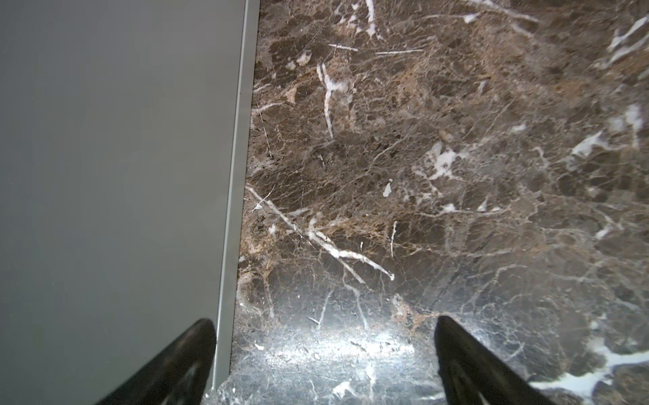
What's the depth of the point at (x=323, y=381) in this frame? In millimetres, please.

Approx. 197 millimetres

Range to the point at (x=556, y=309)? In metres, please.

Approx. 0.156 metres

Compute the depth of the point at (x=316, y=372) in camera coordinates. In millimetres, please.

Approx. 199 millimetres

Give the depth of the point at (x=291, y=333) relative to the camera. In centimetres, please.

Approx. 20.8 centimetres

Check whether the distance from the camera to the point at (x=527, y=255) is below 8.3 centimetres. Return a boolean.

False

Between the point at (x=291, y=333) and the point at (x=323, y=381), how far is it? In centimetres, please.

Approx. 4.5 centimetres

